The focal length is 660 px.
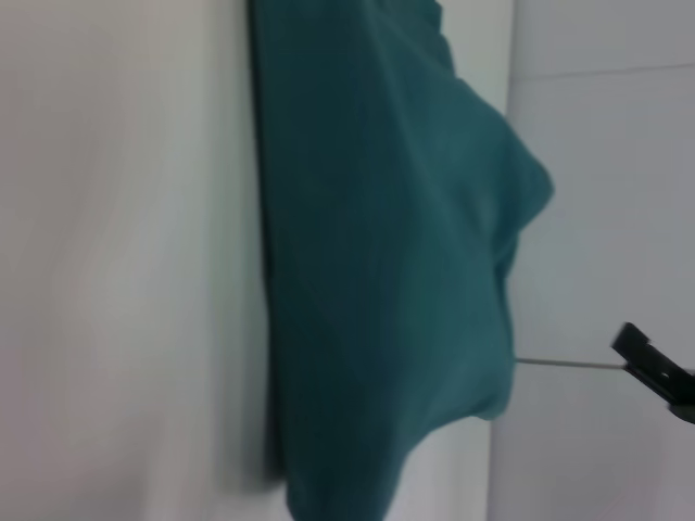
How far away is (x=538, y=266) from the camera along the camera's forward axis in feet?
2.618

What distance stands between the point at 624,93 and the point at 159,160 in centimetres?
78.3

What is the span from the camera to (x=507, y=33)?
86.3 cm

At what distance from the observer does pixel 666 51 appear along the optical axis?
822 millimetres

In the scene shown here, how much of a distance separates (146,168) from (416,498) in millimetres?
333

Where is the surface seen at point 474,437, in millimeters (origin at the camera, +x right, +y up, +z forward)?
(130, -168, 644)

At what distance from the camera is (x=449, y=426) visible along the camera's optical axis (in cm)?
52.6

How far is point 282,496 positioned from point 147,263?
11.8cm

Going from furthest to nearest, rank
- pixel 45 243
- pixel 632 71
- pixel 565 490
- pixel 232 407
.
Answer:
pixel 632 71 → pixel 565 490 → pixel 232 407 → pixel 45 243

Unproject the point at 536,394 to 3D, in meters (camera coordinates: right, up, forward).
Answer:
(0.222, -0.146, 0.750)

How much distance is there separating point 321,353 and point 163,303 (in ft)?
0.192

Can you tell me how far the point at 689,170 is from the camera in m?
0.770

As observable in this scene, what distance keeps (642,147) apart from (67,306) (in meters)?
0.788

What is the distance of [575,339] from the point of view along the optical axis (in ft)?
2.483

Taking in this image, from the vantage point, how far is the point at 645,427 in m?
0.702

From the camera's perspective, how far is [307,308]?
218mm

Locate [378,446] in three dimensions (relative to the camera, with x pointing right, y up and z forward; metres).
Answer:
(0.012, -0.059, 0.216)

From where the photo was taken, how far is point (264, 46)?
8.53 inches

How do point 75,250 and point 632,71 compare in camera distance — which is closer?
point 75,250

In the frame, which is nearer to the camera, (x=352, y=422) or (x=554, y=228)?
(x=352, y=422)

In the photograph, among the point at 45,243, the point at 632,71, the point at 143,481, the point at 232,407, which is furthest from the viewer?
the point at 632,71

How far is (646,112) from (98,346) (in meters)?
0.805

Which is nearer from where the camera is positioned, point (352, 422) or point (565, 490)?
point (352, 422)
